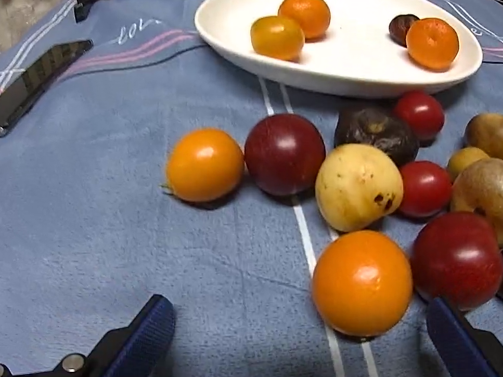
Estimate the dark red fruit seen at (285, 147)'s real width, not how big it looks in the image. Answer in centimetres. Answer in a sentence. The span of the dark red fruit seen at (285, 147) from edge to edge is 3.6 centimeters.
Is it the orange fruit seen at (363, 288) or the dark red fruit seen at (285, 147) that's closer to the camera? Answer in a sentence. Weighing the orange fruit seen at (363, 288) against the dark red fruit seen at (285, 147) for camera distance, the nearer is the orange fruit.
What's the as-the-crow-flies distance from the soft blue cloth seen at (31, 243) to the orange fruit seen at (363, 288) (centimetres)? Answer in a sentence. The Euclidean distance from the soft blue cloth seen at (31, 243) to the orange fruit seen at (363, 288) measures 17.3 centimeters.
